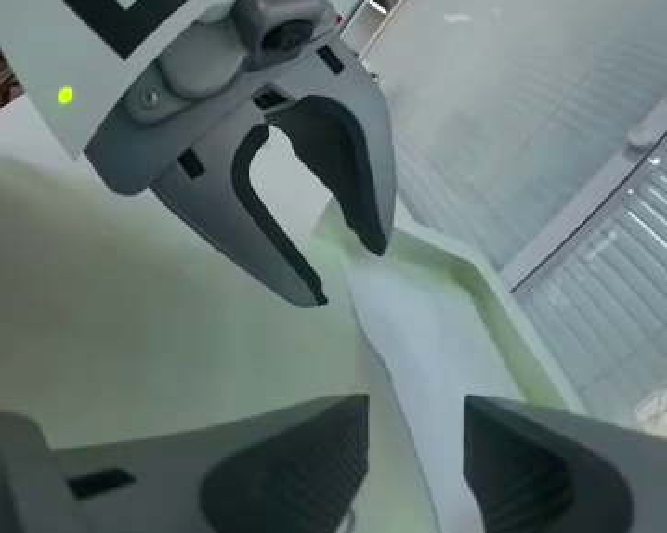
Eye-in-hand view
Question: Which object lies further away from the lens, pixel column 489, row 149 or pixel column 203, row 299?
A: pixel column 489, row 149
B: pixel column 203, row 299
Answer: A

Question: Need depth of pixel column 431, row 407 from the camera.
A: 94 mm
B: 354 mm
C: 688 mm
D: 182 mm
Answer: D

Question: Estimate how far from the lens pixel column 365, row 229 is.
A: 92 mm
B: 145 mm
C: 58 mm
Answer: B

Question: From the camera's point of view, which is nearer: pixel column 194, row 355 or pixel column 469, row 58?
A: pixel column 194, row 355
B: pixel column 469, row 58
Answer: A

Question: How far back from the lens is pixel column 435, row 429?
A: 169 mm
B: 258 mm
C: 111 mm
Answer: A

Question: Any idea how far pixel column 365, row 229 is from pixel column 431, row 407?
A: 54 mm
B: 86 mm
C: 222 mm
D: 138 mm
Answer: D

